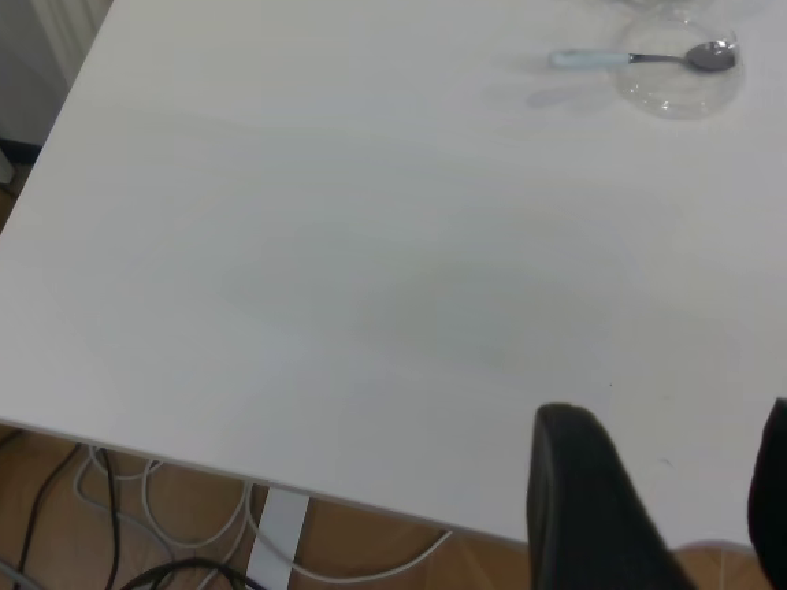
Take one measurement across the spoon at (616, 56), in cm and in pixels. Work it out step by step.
True size ≈ 12.5 cm
Opposite edges: (550, 56), (735, 56)
Apparent size = 735 − 550 = 185 px
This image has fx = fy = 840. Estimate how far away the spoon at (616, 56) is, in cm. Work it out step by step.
Depth = focal length × true size ÷ apparent size = 840 × 12.5 ÷ 185 = 56.8 cm
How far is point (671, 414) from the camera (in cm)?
47.6
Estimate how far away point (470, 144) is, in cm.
55.6
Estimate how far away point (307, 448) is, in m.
0.474
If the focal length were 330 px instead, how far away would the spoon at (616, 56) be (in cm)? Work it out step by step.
Depth = focal length × true size ÷ apparent size = 330 × 12.5 ÷ 185 = 22.3 cm
